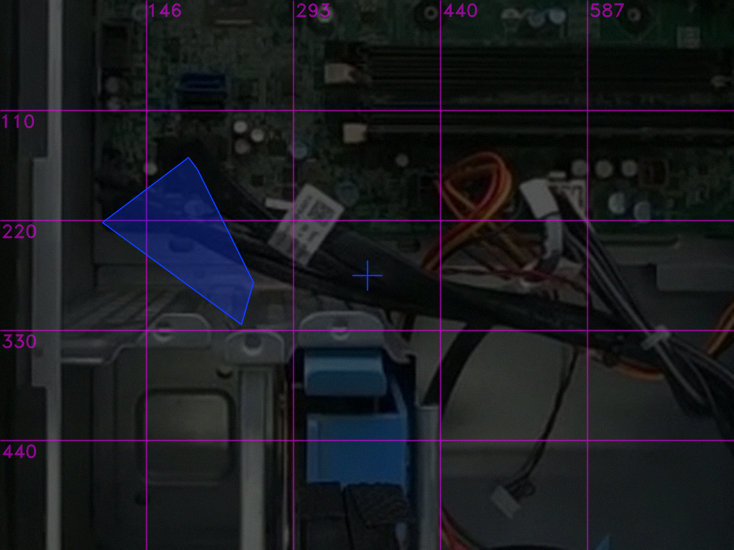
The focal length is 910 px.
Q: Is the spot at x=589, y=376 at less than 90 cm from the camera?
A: yep
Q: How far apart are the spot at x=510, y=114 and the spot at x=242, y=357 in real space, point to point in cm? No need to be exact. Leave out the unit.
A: 17
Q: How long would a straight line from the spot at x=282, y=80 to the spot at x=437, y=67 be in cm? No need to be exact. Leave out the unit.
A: 6
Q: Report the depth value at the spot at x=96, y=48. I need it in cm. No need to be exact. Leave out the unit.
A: 30
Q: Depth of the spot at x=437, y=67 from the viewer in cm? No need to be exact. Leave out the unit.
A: 32
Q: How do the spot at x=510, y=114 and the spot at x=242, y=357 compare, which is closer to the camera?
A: spot at x=242, y=357
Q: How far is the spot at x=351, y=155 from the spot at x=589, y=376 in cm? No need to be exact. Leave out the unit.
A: 13
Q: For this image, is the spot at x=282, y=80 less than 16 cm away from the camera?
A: nope
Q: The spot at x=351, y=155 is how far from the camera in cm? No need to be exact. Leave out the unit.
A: 32
